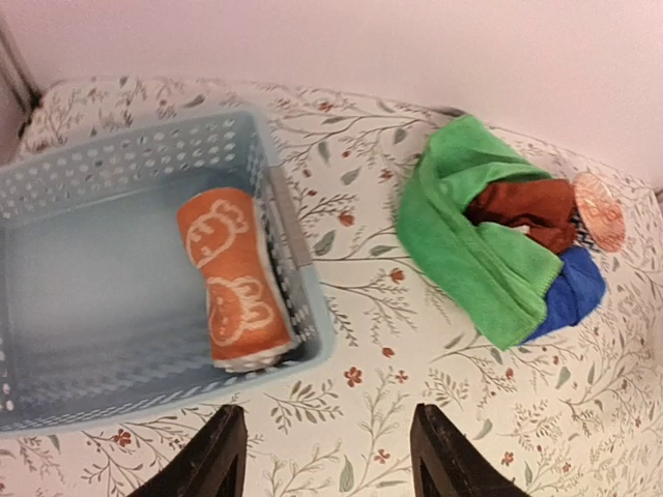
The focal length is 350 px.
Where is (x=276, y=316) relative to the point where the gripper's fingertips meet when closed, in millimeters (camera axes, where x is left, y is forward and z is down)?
(38, 153, 0)

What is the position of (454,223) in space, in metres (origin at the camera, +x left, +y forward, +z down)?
(-0.111, 0.299, -0.018)

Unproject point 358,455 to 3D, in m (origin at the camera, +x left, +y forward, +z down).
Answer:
(-0.026, 0.268, 0.183)

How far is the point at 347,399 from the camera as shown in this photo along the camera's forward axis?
0.28 m

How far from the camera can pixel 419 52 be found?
34.6cm

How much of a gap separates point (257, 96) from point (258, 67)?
0.04 metres

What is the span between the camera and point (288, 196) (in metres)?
0.25

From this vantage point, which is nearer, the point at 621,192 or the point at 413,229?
the point at 413,229

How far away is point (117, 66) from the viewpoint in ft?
1.11

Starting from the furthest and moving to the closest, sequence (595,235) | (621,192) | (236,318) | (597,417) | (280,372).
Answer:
(621,192) → (595,235) → (597,417) → (236,318) → (280,372)

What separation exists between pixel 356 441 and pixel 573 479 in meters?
0.30

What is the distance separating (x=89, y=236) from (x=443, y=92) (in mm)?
432

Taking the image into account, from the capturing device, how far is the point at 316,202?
34.6 cm

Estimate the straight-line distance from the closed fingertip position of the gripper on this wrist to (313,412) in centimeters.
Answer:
20.3

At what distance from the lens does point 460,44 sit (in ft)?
1.08

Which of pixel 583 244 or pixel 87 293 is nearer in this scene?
pixel 87 293

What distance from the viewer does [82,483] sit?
20.4 centimetres

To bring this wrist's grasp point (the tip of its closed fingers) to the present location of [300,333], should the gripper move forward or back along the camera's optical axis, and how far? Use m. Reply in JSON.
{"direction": "forward", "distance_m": 0.160}

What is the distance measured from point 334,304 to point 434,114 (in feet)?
0.94

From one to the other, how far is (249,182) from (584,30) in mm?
414

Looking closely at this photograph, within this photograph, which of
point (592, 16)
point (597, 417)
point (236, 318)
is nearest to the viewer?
point (236, 318)

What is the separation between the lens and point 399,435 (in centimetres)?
28.1

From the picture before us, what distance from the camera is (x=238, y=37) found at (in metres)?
0.33

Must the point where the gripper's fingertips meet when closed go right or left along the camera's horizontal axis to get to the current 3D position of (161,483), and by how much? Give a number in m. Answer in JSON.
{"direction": "left", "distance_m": 0.034}

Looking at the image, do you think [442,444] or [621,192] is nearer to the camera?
[442,444]

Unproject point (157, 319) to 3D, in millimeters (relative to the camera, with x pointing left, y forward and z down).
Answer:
(144, 271, 64)

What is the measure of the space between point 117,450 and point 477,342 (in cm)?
35.2
